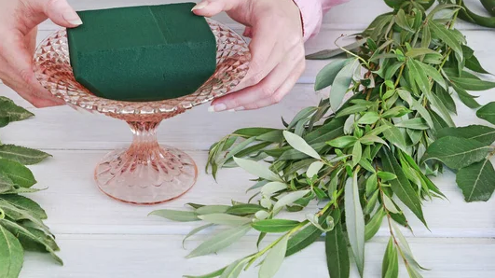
1. For the pink glass cake stand, is its width over 10 centimeters? Write 1 for yes and 0 for no.
1
2. Estimate the actual length of the green leaf at column 355, row 222.
~9.2 centimeters.
3. Looking at the green leaf at column 355, row 222, how wide is it?
~1.7 centimeters.
4. What is the direct line distance between the green leaf at column 355, row 222 and the pink glass cake stand at column 144, row 119?
~23.0 centimeters.
5. What's the distance to the pink glass cake stand from the camera position?
~110.3 centimeters.
